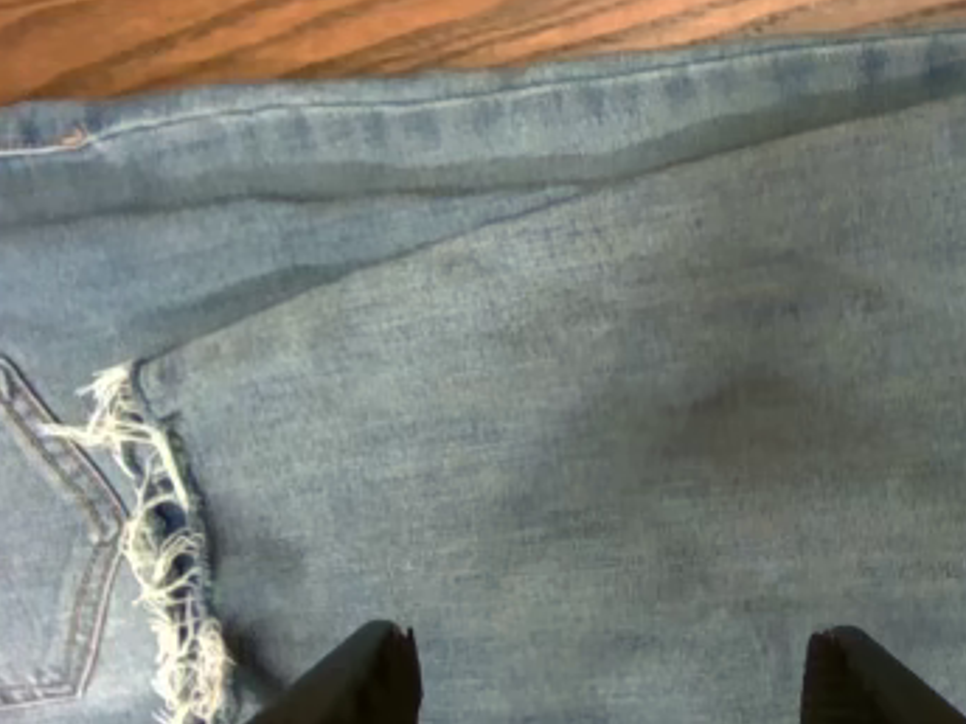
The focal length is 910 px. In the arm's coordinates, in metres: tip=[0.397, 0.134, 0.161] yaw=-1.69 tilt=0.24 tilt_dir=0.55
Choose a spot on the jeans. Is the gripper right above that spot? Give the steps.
Jeans: pixel (630, 366)
Where the gripper would land: (695, 339)
Gap right in the image: about -0.017 m
Gap up in the image: about -0.008 m
Image right, in the arm's axes = (cos(yaw), sin(yaw)) = (cos(-1.69), sin(-1.69)) = (-0.119, -0.993)
Image up, in the arm's axes = (-sin(yaw), cos(yaw)) = (0.993, -0.119)
Move = gap right * image right + gap up * image up = -0.017 * (-0.119, -0.993) + (-0.008) * (0.993, -0.119) = (-0.006, 0.018) m
New position = tip + move = (0.397, 0.134) + (-0.006, 0.018) = (0.391, 0.152) m
Length of the move = sqrt((-0.006)^2 + 0.018^2) = 0.019 m
Lined up (within 0.02 m)? 0.019 < 0.02, so yes
